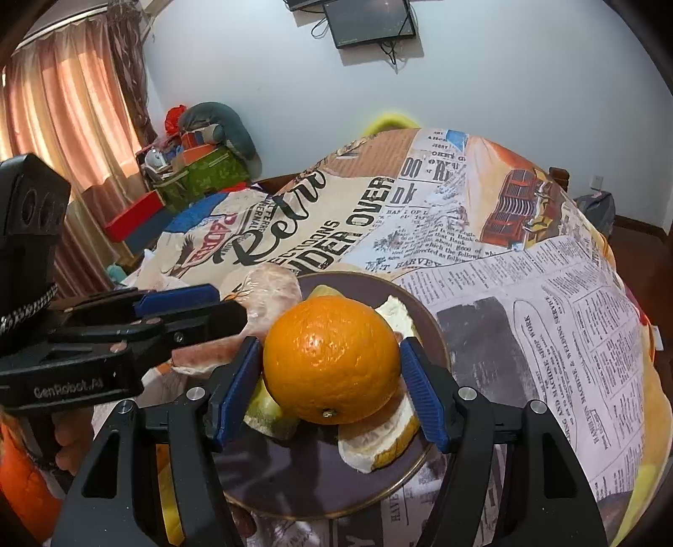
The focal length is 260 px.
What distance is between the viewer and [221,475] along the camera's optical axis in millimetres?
122

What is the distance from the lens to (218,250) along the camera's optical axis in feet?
1.13

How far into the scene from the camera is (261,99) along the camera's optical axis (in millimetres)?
1248

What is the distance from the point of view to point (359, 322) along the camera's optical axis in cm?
10.7

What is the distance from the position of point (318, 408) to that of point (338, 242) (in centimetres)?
25.2

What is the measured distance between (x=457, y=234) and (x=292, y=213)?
0.27 meters

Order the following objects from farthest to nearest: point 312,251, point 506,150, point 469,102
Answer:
point 469,102 → point 506,150 → point 312,251

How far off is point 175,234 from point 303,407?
97.5 cm

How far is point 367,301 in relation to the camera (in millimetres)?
198

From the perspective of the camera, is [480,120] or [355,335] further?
[480,120]

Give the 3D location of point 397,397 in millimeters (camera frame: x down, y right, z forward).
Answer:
(62, 36, 124)

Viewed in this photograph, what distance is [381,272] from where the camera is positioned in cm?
25.6

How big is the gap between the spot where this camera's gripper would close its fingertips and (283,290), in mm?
56

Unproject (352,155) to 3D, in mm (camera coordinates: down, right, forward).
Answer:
(-250, 47, 486)

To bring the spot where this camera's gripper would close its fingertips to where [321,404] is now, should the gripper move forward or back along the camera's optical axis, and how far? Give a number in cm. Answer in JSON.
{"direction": "back", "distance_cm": 3.2}

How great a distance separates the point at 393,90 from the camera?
1015mm

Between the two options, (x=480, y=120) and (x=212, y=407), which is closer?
(x=212, y=407)

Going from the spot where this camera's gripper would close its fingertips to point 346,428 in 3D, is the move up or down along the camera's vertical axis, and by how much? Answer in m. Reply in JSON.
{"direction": "down", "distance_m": 0.047}

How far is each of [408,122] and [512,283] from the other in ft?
4.11

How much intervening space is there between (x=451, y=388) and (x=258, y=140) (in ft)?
5.69

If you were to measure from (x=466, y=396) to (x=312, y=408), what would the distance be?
6.1 cm

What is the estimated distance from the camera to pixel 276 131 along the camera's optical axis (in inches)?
54.36

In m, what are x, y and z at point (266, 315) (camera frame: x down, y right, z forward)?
(0.022, -0.037, 0.152)

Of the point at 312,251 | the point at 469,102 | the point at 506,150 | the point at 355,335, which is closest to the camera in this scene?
the point at 355,335

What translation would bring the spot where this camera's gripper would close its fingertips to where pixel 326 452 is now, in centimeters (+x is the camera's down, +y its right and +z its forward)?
(6.7, -0.3, 0.2)

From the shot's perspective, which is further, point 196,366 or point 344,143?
point 344,143

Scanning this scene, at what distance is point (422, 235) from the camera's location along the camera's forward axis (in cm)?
28.0
